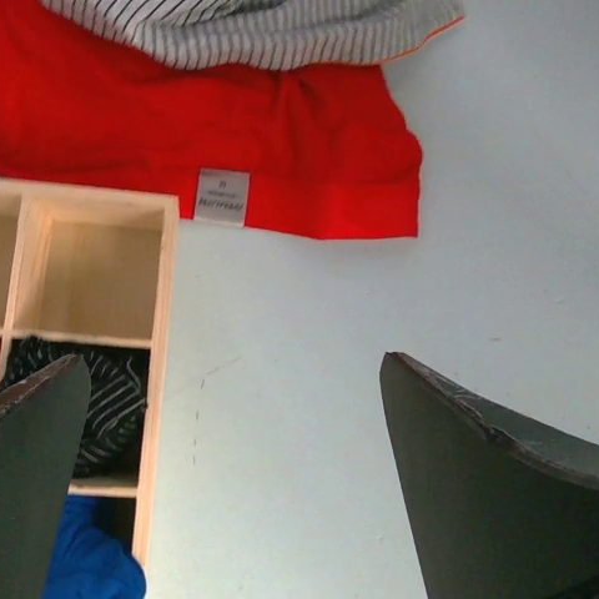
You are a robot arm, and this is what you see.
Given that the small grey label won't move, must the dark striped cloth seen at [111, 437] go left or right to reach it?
right

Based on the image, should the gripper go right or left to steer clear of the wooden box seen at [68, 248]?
right

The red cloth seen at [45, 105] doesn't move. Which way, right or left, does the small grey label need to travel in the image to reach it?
left

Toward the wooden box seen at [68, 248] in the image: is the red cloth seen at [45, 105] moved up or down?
down

